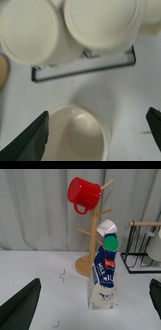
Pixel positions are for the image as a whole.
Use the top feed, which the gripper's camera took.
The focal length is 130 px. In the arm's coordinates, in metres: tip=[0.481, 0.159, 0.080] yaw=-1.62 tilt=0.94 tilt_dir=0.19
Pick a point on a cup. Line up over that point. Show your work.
Cup: at (78, 134)
Going straight down, the gripper lands at: (111, 125)
Gap right in the image ≈ -0.062 m
Gap up in the image ≈ -0.016 m
Image right, in the arm's axes = (cos(yaw), sin(yaw)) = (cos(-1.62), sin(-1.62)) = (-0.049, -0.999)
Image up, in the arm's axes = (-sin(yaw), cos(yaw)) = (0.999, -0.049)
Move = gap right × image right + gap up × image up = -0.062 × (-0.049, -0.999) + (-0.016) × (0.999, -0.049) = (-0.013, 0.063) m
Goal = tip + move = (0.481, 0.159) + (-0.013, 0.063) = (0.468, 0.222) m
Length of the move = √((-0.013)² + 0.063²) = 0.064 m
Lined up before the move (within 0.02 m)? 0.064 ≥ 0.02, so no
